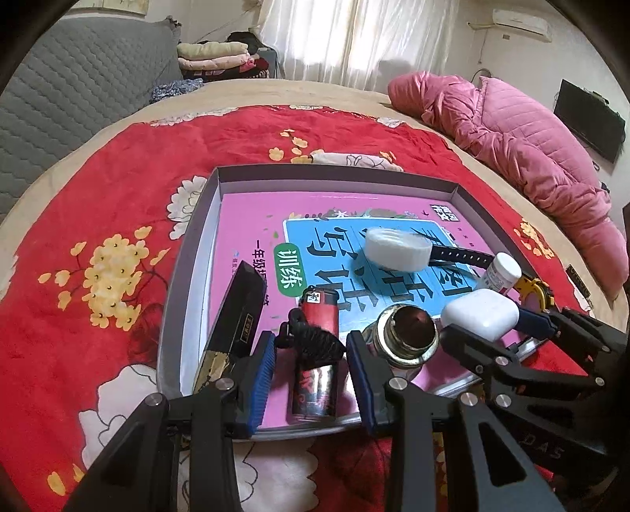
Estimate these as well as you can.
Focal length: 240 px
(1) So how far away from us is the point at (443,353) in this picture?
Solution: 13.8 cm
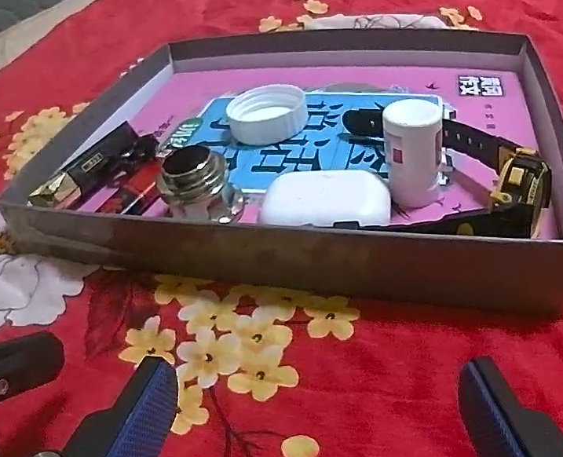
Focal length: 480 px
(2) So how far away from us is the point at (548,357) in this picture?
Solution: 16.0 cm
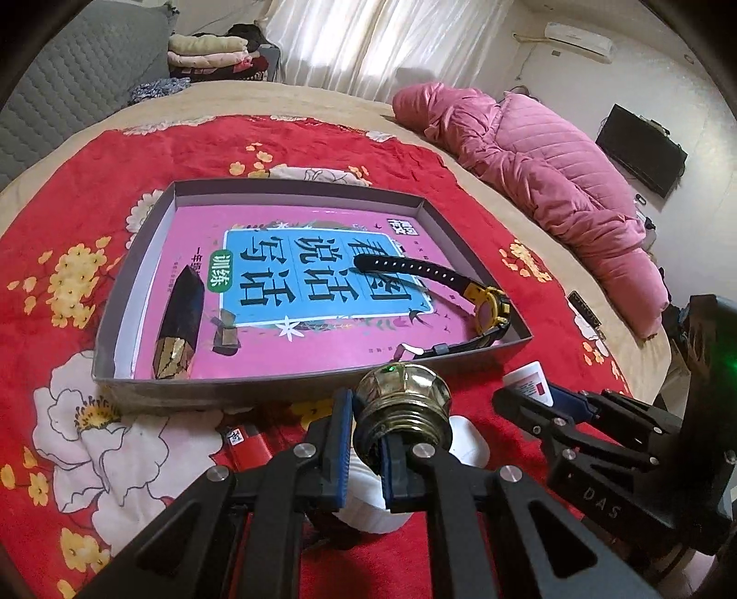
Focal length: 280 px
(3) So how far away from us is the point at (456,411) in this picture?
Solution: 18.8 cm
